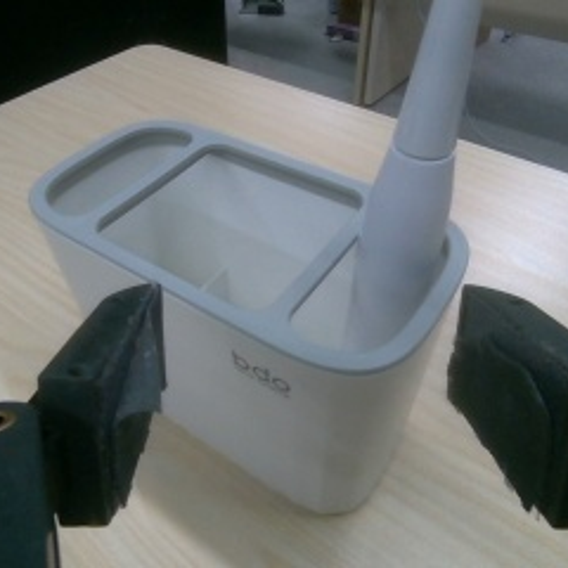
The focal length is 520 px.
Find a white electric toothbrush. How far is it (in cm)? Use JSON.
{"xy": [401, 242], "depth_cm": 14.5}
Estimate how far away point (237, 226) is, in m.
0.238
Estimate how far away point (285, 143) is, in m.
0.418
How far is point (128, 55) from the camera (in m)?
0.542
